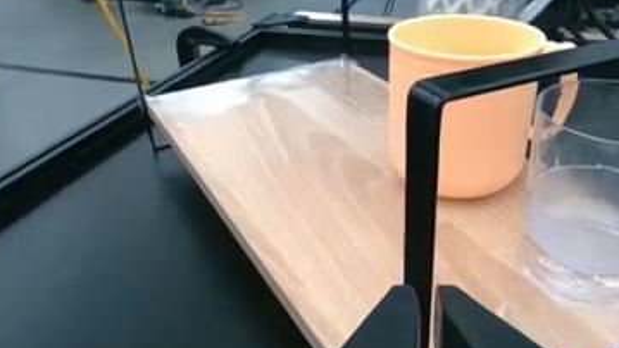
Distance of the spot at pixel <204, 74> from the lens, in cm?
It's 67.8cm away.

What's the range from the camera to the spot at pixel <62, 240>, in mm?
Approximately 422mm.

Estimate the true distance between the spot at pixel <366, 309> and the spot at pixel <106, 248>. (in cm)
Approximately 22.2cm.

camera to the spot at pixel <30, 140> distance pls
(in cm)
277.1cm.

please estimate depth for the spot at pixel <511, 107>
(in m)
It's roughly 0.299m from the lens.

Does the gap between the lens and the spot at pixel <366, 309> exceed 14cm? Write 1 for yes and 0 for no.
1

